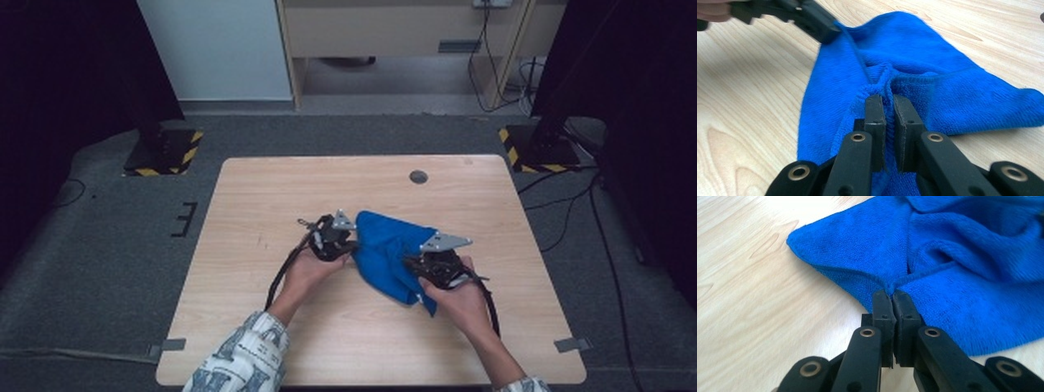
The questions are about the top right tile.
depth at the blue cloth at <926, 61> = 19.5cm.
the spot at pixel <765, 60> z distance from camera = 21.8cm.
closer one (the spot at pixel <761, 130>, the spot at pixel <870, 92>) = The spot at pixel <870, 92>.
sensor-to-spot at pixel <764, 154> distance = 15.1cm.
dist the blue cloth at <926, 61> to the spot at pixel <870, 61> = 6.2cm.
the spot at pixel <908, 123> z distance from camera = 7.5cm.
camera depth of the spot at pixel <957, 150> = 6.1cm.
